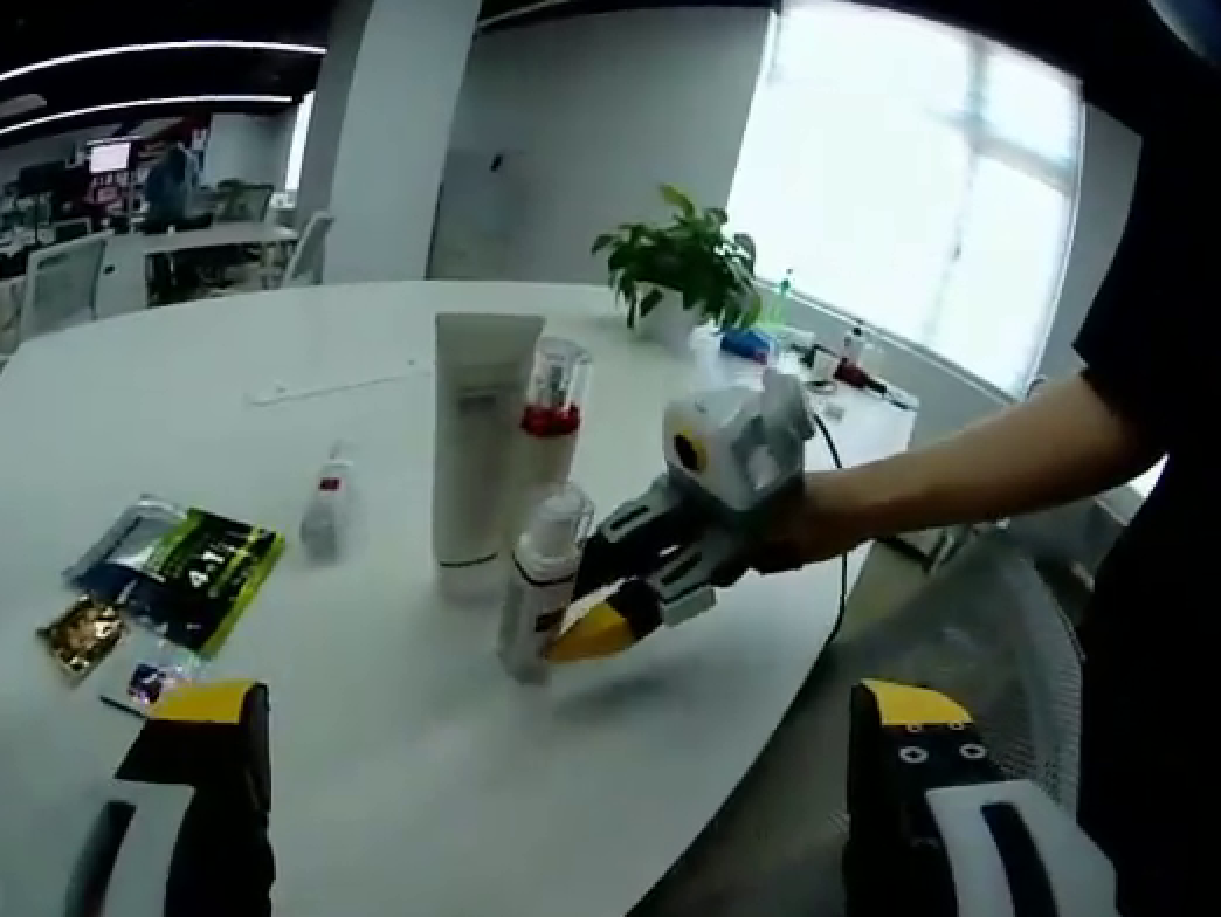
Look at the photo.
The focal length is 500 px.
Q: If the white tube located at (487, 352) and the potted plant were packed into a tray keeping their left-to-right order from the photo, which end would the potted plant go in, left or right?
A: Right
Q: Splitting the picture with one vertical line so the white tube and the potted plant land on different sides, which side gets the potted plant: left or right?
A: Right
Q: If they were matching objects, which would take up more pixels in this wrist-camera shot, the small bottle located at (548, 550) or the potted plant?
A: The small bottle
